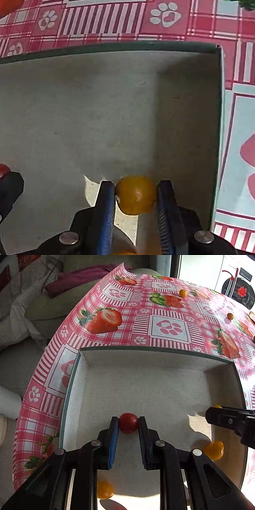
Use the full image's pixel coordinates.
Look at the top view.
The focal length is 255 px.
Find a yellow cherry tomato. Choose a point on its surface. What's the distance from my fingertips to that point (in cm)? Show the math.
Where the fingertips would meet: at (136, 195), depth ≈ 12.9 cm
Yellow cherry tomato: at (135, 196), depth ≈ 11.4 cm
Forward = object depth − fingertip depth = 11.4 − 12.9 = -1.5 cm
Right of the fingertips ≈ 0.0 cm
Down from the fingertips ≈ -0.4 cm
Total distance = √(forward² + right² + down²) = √((-1.5)² + 0.0² + (-0.4)²) = 1.6 cm
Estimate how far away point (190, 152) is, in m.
0.127
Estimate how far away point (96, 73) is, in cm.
14.4
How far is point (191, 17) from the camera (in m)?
0.139
